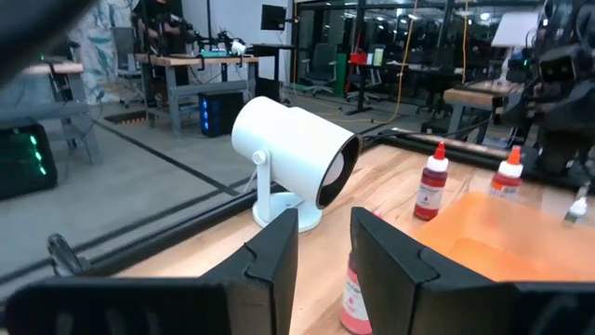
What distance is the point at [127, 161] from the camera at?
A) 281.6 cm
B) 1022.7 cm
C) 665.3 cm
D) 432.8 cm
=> A) 281.6 cm
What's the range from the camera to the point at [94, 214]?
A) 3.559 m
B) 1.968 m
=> B) 1.968 m
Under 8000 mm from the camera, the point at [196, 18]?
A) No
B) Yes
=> B) Yes
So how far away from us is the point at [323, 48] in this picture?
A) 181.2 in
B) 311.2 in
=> A) 181.2 in
